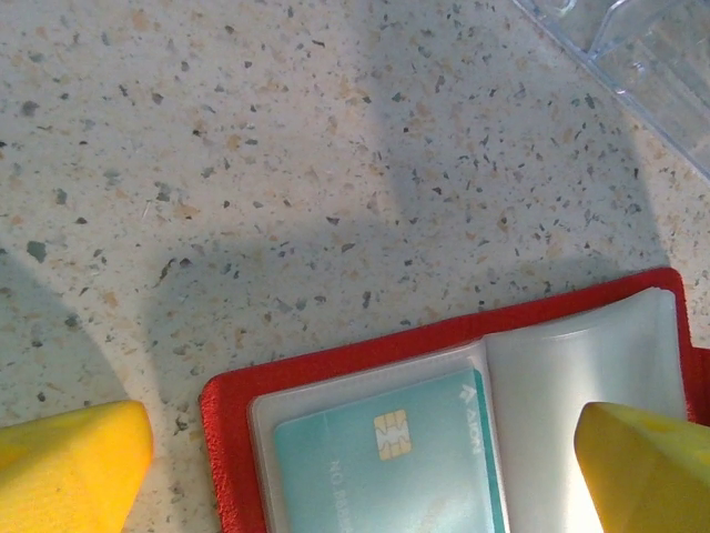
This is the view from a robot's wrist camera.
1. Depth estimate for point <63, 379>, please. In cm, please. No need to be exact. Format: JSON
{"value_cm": 9}
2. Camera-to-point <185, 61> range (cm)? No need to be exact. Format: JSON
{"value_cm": 10}
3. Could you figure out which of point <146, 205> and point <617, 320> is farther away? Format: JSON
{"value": "point <617, 320>"}
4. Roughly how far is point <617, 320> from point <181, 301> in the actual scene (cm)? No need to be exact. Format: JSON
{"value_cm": 12}
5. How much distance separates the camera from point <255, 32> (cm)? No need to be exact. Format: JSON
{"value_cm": 10}
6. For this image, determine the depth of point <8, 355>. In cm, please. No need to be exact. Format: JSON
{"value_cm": 9}
